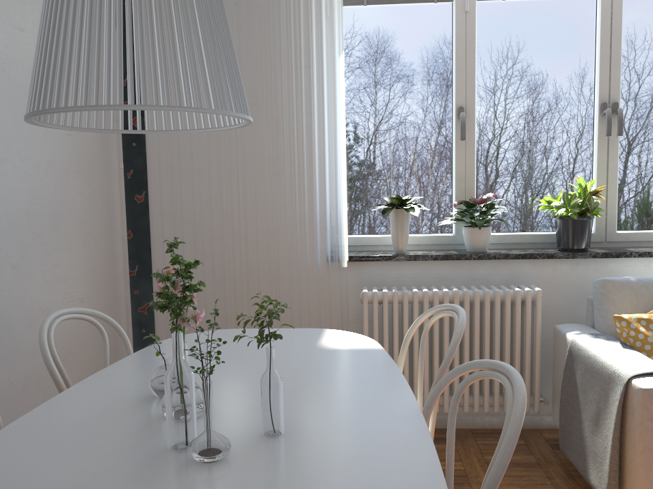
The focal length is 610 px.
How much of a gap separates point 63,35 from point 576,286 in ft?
9.65

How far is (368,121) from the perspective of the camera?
3.37 m

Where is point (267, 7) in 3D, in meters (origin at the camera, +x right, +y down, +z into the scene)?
(-0.29, -1.18, 3.03)

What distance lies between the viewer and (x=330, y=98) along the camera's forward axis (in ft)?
9.94

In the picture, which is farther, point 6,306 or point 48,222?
point 48,222

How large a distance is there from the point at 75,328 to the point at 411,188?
187cm

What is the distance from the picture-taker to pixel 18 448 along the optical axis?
3.97 feet

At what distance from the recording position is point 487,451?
293 cm

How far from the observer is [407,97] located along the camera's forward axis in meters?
3.34

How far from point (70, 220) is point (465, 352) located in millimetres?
1942

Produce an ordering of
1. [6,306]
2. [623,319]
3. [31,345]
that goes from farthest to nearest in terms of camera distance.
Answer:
[623,319], [31,345], [6,306]

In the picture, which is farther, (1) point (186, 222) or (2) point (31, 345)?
(1) point (186, 222)

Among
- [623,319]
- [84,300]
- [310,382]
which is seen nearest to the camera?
[310,382]

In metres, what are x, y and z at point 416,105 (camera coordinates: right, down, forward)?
(0.50, -0.76, 3.35)

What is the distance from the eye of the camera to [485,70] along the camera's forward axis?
331cm

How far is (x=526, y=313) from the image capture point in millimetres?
2944

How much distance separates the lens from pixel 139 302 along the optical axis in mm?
3284

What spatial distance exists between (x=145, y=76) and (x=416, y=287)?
241cm

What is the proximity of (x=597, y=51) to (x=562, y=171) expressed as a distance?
653 millimetres

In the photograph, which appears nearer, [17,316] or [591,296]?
[17,316]

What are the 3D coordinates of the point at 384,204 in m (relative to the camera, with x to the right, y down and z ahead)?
(0.31, -0.21, 3.19)

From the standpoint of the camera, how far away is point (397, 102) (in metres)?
3.35

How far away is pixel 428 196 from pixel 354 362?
1792mm
